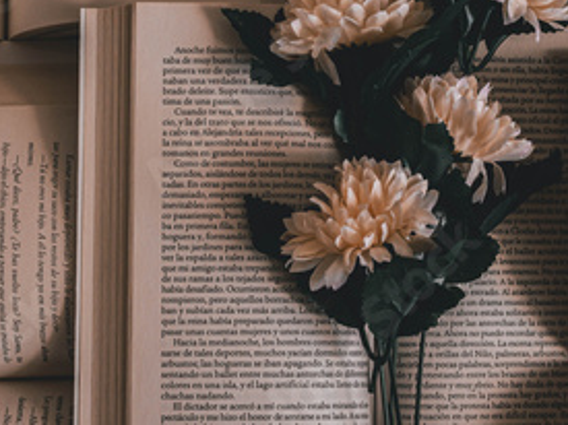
The distance from the camera to the open book at pixel column 238, row 298 is 47.8 cm.
Point column 540, row 320 is at a depth of 49.0 cm.
The book page at pixel column 205, row 240 has a depth from the camera of 48.1 cm.
From where the picture was taken, point column 32, row 77 is about 52.2 cm away.
The Euclidean distance from the open book at pixel column 238, row 298 to the book page at pixel column 205, row 240 measures 2.7 cm.
Point column 32, row 207 has a depth from the camera of 50.1 cm.
The depth at point column 211, row 316 is 47.7 cm.
